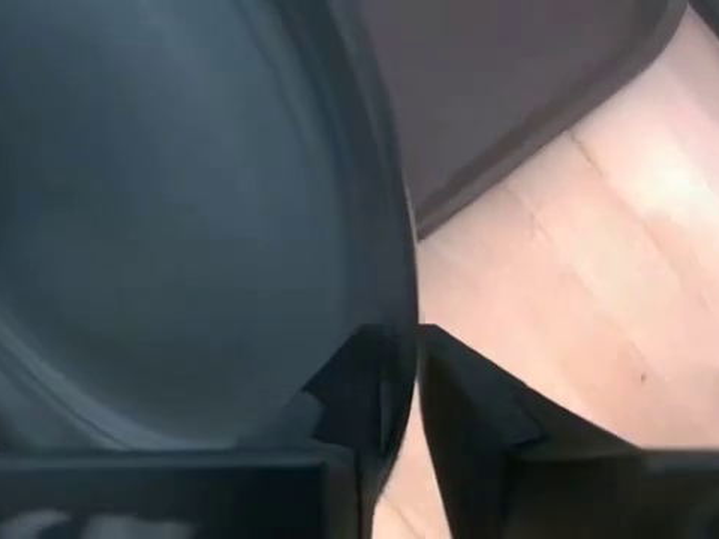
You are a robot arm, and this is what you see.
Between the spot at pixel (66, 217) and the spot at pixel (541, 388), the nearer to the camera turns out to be the spot at pixel (66, 217).
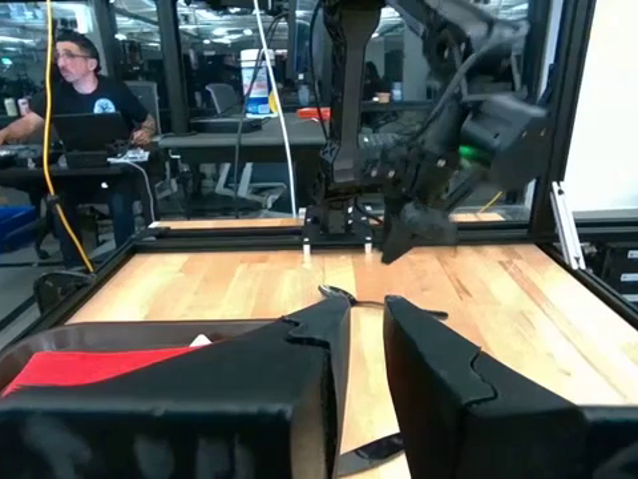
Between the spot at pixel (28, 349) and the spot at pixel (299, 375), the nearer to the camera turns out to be the spot at pixel (299, 375).
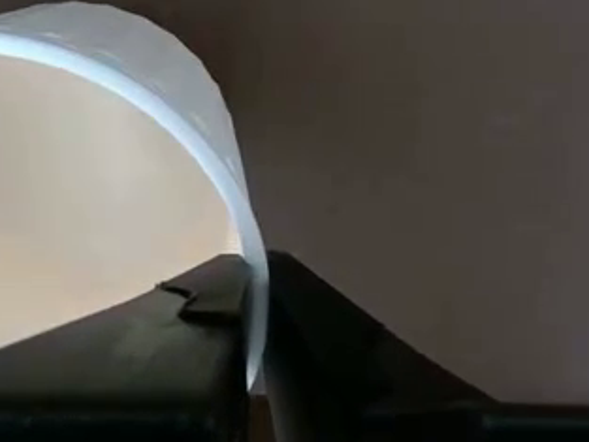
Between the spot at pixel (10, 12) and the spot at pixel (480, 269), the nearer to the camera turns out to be the spot at pixel (10, 12).
